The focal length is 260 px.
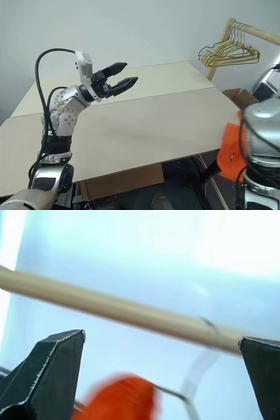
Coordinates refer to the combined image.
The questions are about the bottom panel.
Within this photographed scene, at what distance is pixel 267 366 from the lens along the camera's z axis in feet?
0.273

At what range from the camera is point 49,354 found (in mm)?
72

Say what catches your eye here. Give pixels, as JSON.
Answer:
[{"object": "shorts", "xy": [115, 417]}]

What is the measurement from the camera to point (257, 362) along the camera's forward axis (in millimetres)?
91

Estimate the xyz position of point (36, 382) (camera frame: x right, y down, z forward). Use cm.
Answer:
(-2.6, 1.7, 6.3)

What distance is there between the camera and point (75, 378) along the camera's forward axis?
0.093m

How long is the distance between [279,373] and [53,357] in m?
0.068

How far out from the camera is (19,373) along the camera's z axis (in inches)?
2.58

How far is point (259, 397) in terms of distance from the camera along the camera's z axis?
89mm

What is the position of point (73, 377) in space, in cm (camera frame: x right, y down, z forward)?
(-2.4, 2.2, 9.1)

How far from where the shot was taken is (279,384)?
76mm

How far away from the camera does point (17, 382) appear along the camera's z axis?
0.063 meters
